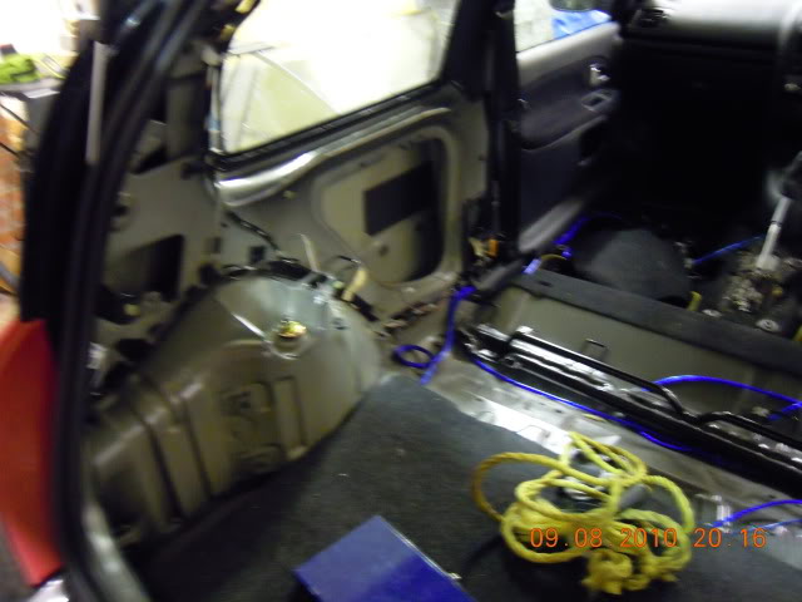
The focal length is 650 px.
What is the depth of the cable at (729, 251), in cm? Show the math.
Edge pixels: (688, 265), (762, 237)
True span ≈ 25.8 cm
Span in pixels = √((762 - 688)² + (265 - 237)²) = 79 px
Depth = focal length · true span / span in pixels = 650 · 25.8 / 79 = 212.3 cm
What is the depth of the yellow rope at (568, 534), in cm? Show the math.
Edge pixels: (481, 461), (691, 559)
True span ≈ 35.3 cm
Span in pixels = √((691 - 481)² + (559 - 461)²) = 232 px
Depth = focal length · true span / span in pixels = 650 · 35.3 / 232 = 98.9 cm
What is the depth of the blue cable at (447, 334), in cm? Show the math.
Edge pixels: (473, 286), (408, 368)
True span ≈ 23.7 cm
Span in pixels = √((473 - 408)² + (368 - 286)²) = 105 px
Depth = focal length · true span / span in pixels = 650 · 23.7 / 105 = 146.7 cm
